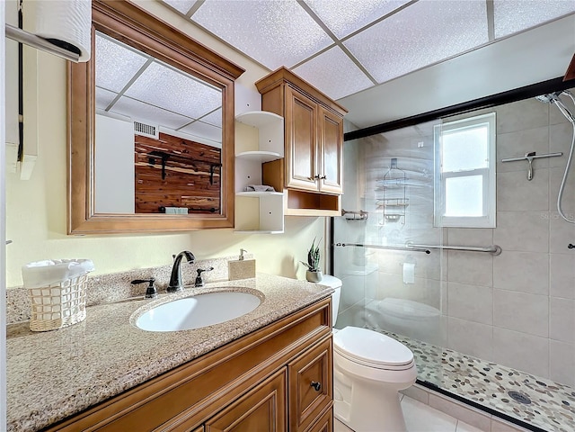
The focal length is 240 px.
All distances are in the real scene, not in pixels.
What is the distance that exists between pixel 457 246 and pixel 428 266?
337mm

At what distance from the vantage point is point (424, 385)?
65.6 inches

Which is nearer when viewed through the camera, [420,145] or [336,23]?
[336,23]

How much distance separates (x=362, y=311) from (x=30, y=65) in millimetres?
2620

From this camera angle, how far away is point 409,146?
207 cm

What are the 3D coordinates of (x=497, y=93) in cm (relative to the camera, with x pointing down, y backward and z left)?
(-90, -178, -154)

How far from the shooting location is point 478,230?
2.04 metres

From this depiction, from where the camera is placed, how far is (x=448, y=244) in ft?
7.04

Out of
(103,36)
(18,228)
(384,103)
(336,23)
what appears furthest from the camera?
(384,103)

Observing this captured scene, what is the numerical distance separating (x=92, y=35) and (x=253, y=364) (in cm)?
128

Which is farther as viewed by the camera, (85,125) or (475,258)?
(475,258)

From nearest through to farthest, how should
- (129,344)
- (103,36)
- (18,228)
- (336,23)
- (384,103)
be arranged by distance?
(129,344)
(18,228)
(103,36)
(336,23)
(384,103)

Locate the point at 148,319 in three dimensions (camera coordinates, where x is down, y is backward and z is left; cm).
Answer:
(36, -86, 49)

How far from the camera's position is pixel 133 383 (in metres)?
0.50

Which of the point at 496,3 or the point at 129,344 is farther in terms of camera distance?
the point at 496,3

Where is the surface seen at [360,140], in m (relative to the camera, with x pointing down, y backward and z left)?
(-0.70, -2.28, -0.68)

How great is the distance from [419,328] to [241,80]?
232 centimetres

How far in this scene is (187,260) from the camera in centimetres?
110

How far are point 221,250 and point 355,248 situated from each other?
1.44 m

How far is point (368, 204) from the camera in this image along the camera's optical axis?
232cm

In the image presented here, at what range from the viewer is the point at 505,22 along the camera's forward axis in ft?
3.82

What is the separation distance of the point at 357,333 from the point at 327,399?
60cm

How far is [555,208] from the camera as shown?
1.75 m
